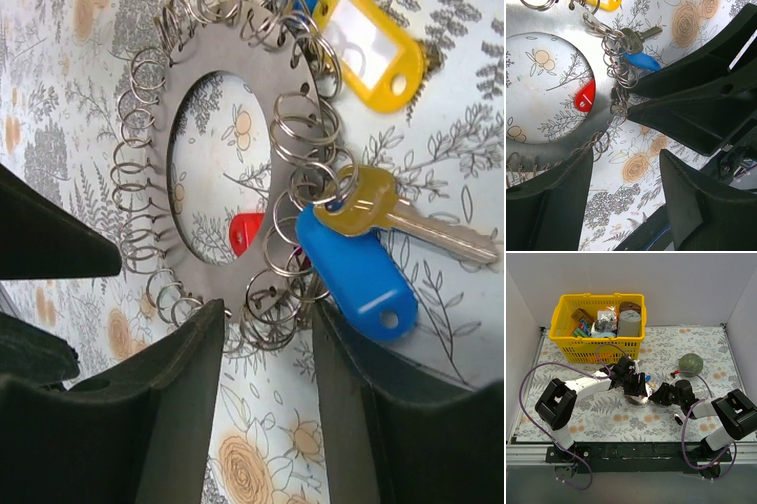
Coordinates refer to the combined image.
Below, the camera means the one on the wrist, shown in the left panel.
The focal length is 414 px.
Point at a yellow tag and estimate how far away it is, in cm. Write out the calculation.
Position in the image: (376, 54)
Edges: (342, 73), (394, 21)
Apparent span = √((394 − 342)² + (73 − 21)²) = 74 px
Actual span ≈ 2.1 cm
Depth = focal length × actual span ÷ apparent span = 414 × 2.1 ÷ 74 = 11.7 cm
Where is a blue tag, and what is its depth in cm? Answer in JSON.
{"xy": [355, 268], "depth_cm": 12.7}
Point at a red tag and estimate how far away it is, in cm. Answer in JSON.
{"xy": [247, 231], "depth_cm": 17.6}
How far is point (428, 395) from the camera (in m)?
0.069
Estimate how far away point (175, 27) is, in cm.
21.1
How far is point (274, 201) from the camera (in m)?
0.160
